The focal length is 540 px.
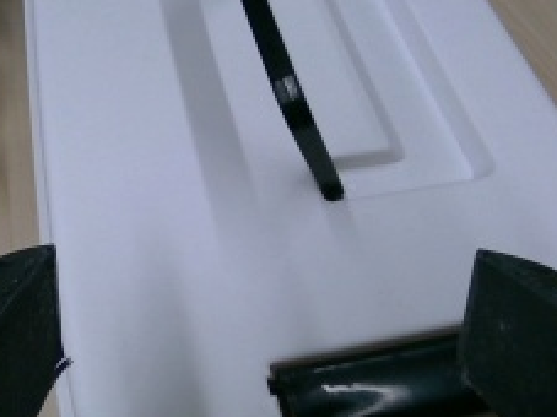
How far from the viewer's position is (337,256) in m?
0.154

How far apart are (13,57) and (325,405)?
1.122 ft

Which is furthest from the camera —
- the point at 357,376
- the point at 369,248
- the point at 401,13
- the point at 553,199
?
the point at 401,13

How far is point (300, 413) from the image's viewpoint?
0.130 metres

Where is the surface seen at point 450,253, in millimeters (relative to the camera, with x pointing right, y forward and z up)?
(49, 161, -13)

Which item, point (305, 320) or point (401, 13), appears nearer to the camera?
point (305, 320)

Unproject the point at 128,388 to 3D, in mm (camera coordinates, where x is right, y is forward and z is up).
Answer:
(-37, 126, -44)

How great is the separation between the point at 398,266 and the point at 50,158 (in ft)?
0.351

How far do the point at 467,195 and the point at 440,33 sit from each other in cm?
7.2

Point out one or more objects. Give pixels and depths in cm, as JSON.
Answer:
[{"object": "box lid", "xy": [204, 187], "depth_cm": 15.8}, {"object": "handle", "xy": [283, 77], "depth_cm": 13.7}]

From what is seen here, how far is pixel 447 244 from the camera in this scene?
16.2 cm

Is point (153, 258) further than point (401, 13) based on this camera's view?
No

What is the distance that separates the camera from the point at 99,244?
0.143 m

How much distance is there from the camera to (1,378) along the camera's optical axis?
0.220 feet

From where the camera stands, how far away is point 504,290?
0.288 ft

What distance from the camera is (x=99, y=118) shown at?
164mm

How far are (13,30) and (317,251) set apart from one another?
0.333m

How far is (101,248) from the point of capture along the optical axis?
14.2cm
